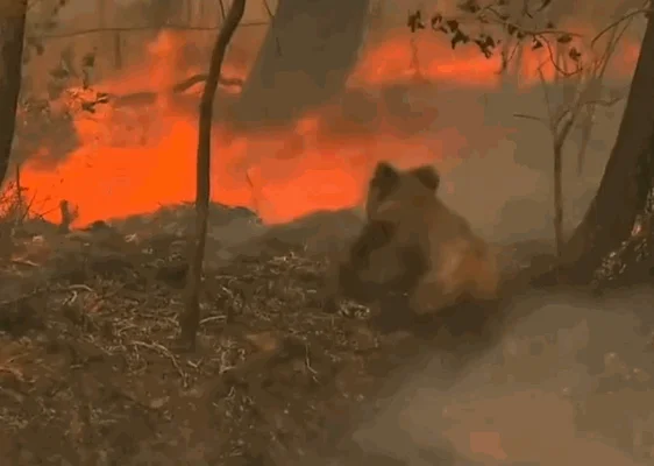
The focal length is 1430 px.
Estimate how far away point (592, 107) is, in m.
4.869
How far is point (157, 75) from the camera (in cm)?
470.1
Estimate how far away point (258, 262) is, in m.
4.798
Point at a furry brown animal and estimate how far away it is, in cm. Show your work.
Pixel: (416, 246)
Endpoints: (365, 207), (491, 298)
Apparent size = √((491 − 365)² + (298 − 207)²) = 155 px
Physical size ≈ 52.0 cm
Depth = focal length × physical size ÷ apparent size = 1430 × 52.0 ÷ 155 = 479.7 cm
